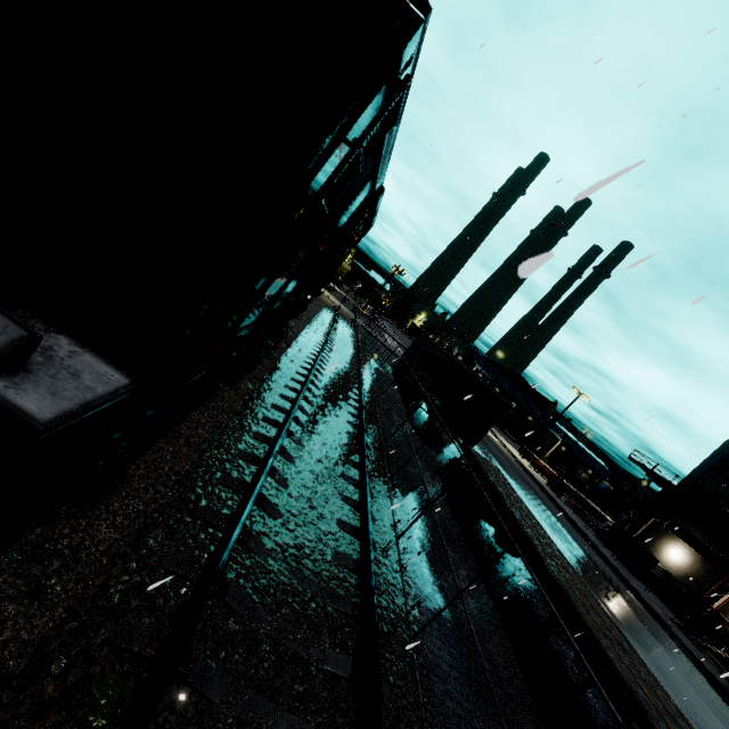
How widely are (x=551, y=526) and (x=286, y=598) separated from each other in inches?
871

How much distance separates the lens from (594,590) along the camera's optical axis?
15984mm

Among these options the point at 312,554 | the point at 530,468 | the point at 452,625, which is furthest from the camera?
the point at 530,468

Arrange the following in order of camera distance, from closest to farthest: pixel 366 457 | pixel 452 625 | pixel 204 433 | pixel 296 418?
pixel 204 433
pixel 452 625
pixel 296 418
pixel 366 457

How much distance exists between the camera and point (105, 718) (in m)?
2.34

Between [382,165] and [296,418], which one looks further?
[296,418]

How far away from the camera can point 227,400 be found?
23.0 ft

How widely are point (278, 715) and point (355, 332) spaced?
1033 inches

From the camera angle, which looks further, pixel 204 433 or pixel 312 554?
pixel 204 433

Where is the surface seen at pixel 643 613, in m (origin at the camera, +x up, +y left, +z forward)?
(-13.31, -14.90, 19.50)

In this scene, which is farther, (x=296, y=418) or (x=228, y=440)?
(x=296, y=418)

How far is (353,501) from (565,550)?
675 inches

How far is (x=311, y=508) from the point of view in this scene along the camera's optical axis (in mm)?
5988

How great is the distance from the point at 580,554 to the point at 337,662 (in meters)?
22.3

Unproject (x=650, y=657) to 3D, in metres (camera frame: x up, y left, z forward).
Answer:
(-10.99, -10.73, 13.66)

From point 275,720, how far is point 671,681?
57.1 ft

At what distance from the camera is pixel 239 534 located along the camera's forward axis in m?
4.38

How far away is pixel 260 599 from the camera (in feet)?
13.1

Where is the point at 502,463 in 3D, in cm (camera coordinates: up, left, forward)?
(-800, -1123, 2958)

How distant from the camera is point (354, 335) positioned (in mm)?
26969

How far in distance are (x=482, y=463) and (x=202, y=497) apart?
11.2 meters

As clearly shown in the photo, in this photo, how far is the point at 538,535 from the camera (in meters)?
10.2

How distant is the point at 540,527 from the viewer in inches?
445
